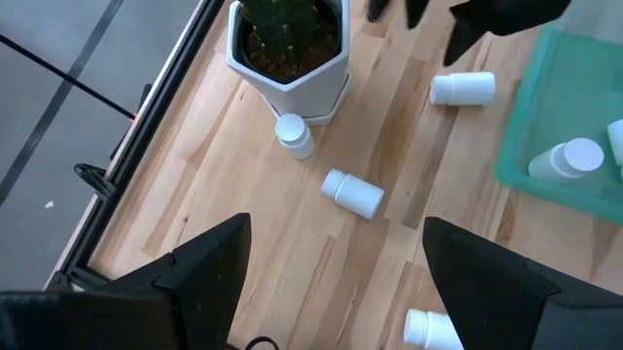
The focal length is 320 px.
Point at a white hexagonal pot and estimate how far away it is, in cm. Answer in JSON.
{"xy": [310, 97], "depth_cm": 35.8}
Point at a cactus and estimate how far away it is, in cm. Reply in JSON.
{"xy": [282, 18], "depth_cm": 28.1}
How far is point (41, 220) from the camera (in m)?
1.434
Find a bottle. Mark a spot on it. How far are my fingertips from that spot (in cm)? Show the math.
Where the fingertips would meet: at (342, 232), depth ≈ 11.0 cm
Bottle: at (353, 193), depth ≈ 37.9 cm
Ahead = object depth − fingertip depth = 37.9 − 11.0 = 26.9 cm
Right of the fingertips ≈ 3.8 cm
Down from the fingertips ≈ 0.0 cm
Total distance = √(ahead² + right² + down²) = √(26.9² + 3.8² + 0.0²) = 27.2 cm
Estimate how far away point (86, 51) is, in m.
1.656
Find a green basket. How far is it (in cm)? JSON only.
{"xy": [569, 97], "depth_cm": 40.5}
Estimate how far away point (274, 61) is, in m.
0.338
